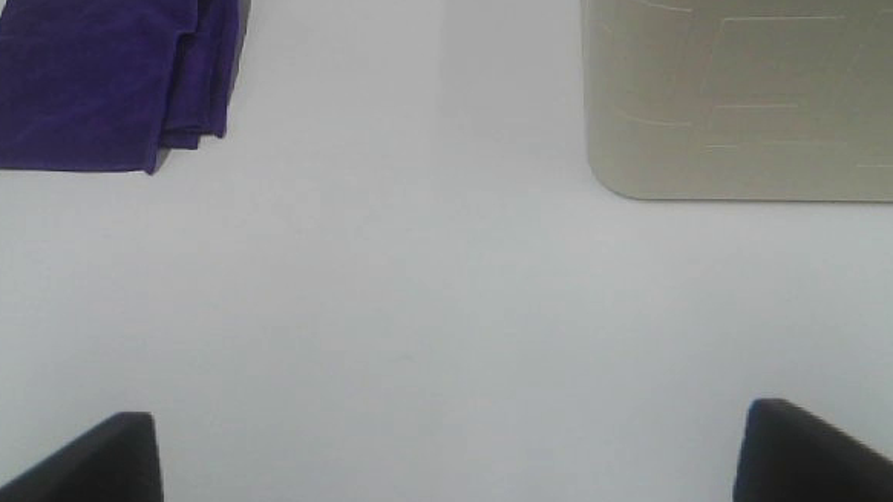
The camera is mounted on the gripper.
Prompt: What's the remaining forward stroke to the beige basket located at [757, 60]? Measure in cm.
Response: 23.5

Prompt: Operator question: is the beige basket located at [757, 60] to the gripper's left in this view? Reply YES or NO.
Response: NO

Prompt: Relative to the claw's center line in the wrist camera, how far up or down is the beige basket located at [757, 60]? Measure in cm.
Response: up 3.5

